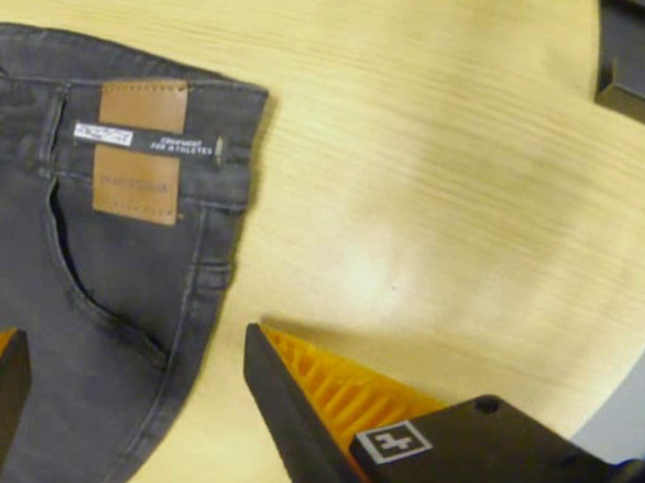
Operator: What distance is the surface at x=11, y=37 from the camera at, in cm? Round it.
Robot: 18cm
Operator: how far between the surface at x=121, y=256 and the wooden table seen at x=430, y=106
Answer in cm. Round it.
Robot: 15cm
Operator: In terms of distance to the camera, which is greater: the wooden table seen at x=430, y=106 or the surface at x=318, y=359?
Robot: The wooden table seen at x=430, y=106
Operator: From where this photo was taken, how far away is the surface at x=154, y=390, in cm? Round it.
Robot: 18cm
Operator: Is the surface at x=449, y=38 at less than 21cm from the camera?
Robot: Yes
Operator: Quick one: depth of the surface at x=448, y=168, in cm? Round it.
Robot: 16cm
